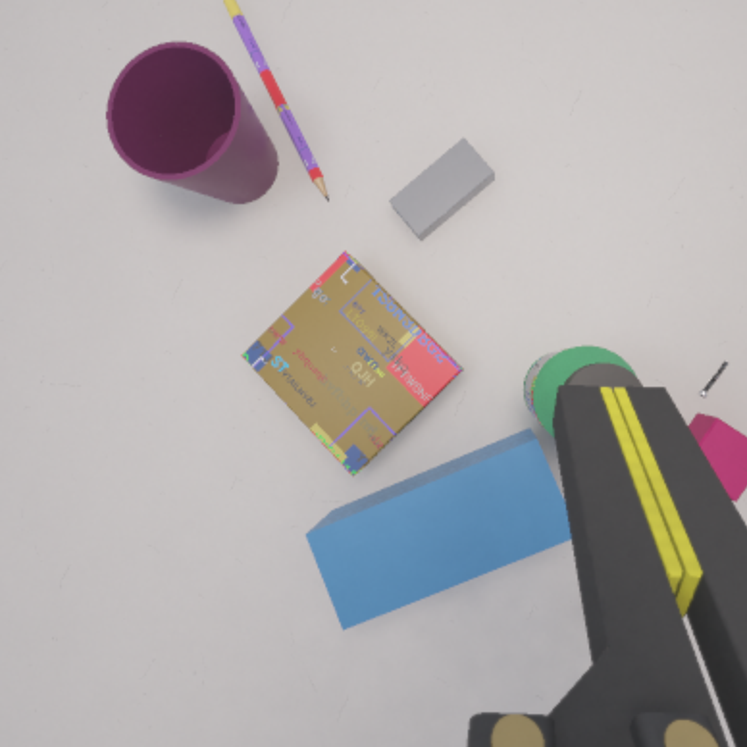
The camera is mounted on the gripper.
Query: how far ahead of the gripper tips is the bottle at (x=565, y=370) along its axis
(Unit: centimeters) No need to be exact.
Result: Still 12 cm.
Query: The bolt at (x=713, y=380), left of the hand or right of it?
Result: I'm going with right.
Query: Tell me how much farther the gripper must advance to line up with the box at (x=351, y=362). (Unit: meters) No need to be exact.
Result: 0.18 m or so.
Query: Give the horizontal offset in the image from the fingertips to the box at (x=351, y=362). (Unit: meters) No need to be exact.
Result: Roughly 0.08 m left for the box at (x=351, y=362).
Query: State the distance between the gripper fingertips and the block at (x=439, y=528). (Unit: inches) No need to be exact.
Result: roughly 8 in
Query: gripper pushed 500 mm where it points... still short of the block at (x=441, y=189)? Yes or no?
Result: No
